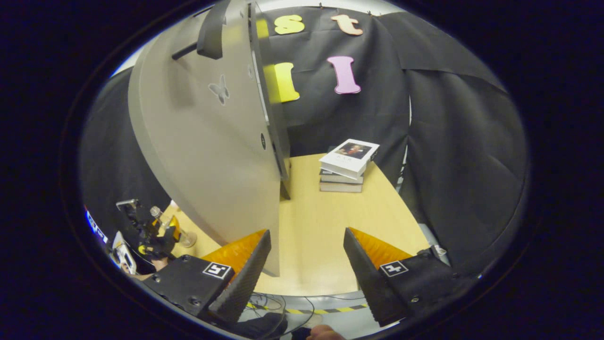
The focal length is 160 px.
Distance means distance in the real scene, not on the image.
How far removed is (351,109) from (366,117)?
0.352 feet

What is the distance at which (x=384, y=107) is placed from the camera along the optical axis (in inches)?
28.86

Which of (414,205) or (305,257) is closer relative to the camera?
(305,257)

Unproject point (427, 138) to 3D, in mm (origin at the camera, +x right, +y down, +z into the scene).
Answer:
(758, -242, 662)

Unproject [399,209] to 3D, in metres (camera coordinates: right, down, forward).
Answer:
(0.334, 0.140, 0.432)

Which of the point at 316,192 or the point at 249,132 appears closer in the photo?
the point at 249,132

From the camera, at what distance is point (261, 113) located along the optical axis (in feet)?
1.127

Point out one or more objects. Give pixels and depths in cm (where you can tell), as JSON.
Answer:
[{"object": "wooden worktop", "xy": [330, 236], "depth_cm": 40.9}, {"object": "open cabinet door", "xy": [212, 151]}]

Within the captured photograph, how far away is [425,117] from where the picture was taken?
2.049 feet

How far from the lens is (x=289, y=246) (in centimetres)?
39.9

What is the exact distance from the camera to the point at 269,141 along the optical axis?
38.5 centimetres

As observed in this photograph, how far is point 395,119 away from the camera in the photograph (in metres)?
0.767

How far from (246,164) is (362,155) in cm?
44.1

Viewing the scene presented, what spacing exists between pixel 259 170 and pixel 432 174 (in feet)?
3.205

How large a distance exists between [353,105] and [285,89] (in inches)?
14.80

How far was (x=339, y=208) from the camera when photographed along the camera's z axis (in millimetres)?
489

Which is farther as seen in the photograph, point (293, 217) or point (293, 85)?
point (293, 85)

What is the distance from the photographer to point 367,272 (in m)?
0.077
